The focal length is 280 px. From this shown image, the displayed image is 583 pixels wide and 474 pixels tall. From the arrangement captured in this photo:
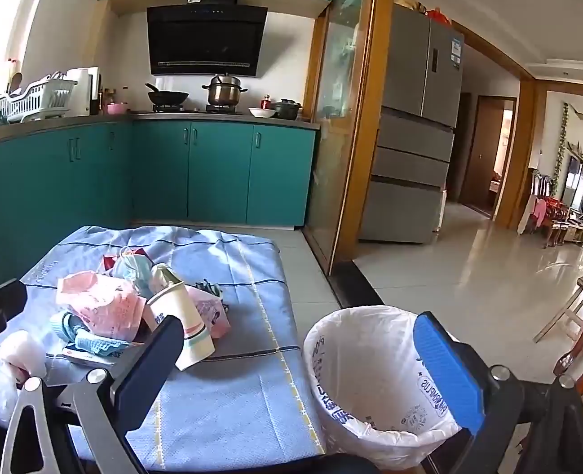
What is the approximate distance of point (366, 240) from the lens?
2072 millimetres

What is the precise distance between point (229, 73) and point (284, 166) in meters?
0.93

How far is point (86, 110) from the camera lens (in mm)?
1009

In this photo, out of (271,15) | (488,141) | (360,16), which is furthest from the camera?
(488,141)

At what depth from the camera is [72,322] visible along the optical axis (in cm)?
24.6

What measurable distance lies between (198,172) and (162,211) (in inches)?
14.92

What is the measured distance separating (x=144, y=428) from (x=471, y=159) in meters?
5.21

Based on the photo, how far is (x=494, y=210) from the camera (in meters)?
3.33

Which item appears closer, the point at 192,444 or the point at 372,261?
the point at 192,444

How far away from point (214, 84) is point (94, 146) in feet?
3.30

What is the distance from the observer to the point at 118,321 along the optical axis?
25.6 cm

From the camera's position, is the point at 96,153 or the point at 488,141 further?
the point at 488,141

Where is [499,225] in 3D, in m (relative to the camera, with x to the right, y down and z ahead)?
(3.117, -0.173, 3.307)

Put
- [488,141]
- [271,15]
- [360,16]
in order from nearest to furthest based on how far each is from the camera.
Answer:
[360,16] → [271,15] → [488,141]

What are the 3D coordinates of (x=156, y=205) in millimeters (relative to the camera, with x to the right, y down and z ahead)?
(-940, -214, 1751)

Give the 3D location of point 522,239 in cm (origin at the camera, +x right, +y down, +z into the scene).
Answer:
(357.2, 3.2, 318.3)

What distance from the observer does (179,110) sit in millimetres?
1817

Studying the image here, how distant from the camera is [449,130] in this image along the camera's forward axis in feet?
5.99

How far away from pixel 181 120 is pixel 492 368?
1.89 meters

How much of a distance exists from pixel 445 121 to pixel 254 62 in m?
1.56

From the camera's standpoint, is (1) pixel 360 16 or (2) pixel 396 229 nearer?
(1) pixel 360 16

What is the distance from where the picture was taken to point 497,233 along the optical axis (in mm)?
3296

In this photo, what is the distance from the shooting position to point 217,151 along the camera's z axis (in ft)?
5.64
